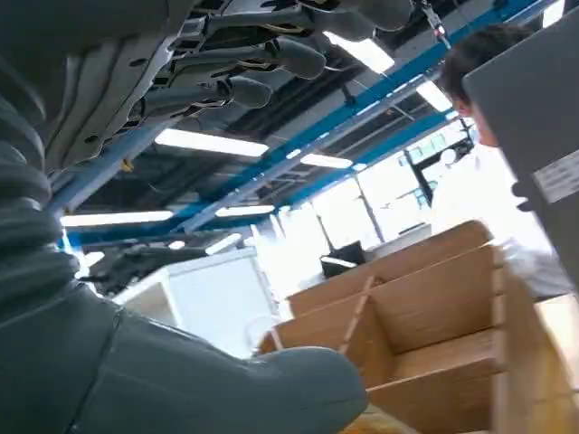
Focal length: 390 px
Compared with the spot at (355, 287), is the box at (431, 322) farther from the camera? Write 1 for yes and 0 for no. 0
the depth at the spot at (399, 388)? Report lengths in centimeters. 17.6 cm
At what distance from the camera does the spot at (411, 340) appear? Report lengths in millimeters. 268 mm
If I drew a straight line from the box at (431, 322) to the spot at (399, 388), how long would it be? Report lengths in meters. 0.096 m
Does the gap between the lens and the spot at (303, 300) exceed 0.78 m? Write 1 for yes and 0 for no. 0
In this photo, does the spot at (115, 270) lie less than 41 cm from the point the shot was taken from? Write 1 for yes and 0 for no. 0
